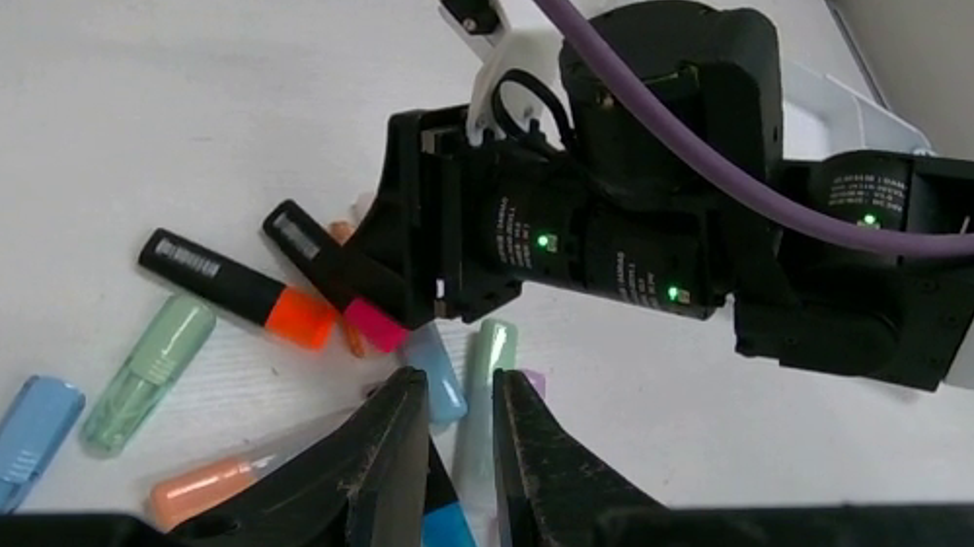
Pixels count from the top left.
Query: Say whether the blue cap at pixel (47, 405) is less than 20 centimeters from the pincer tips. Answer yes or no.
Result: No
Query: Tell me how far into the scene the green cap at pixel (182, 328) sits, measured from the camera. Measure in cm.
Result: 37.9 centimeters
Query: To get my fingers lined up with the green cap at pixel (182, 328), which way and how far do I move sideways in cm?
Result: Left by 14.7 centimeters
